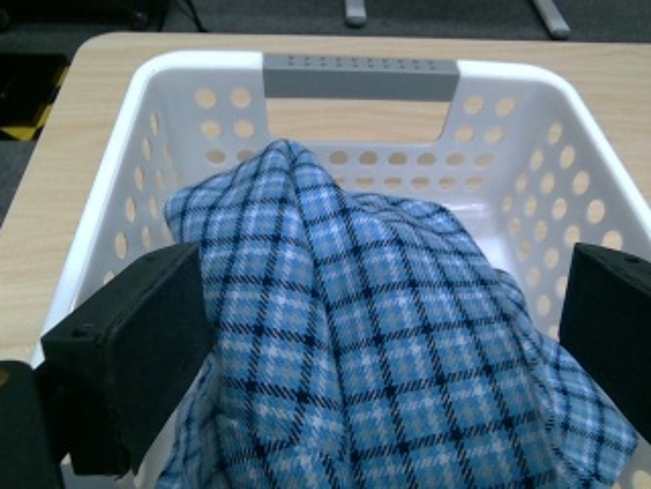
The depth of the blue checked cloth @ (373, 337) is 97 mm.
To grasp the grey handle @ (359, 76), the gripper must open about 16 mm.
Along its longest axis, the grey handle @ (359, 76) measures 79 mm.
Going straight from the grey handle @ (359, 76) to the blue checked cloth @ (373, 337) covers 118 mm.
The depth of the basket @ (548, 153) is 187 mm.
The depth of the grey handle @ (359, 76) is 176 mm.
